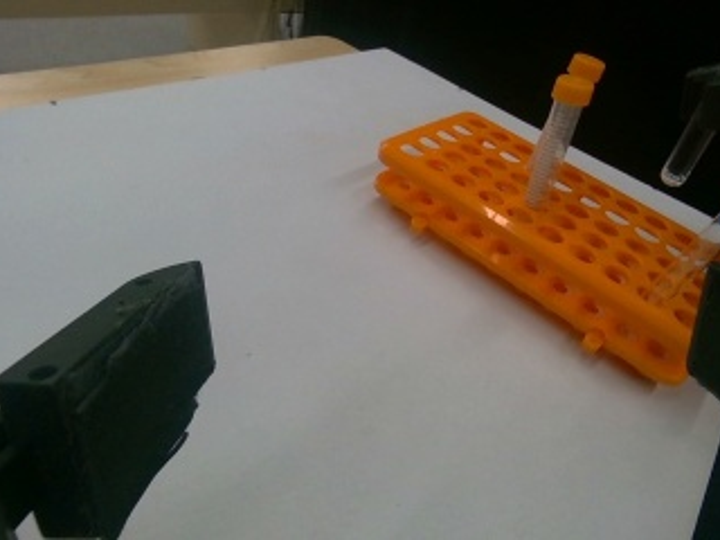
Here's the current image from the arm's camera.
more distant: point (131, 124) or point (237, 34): Point (237, 34)
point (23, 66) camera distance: 71 inches
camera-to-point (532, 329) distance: 12 inches
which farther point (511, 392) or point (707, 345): Point (511, 392)
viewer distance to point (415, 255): 13 inches
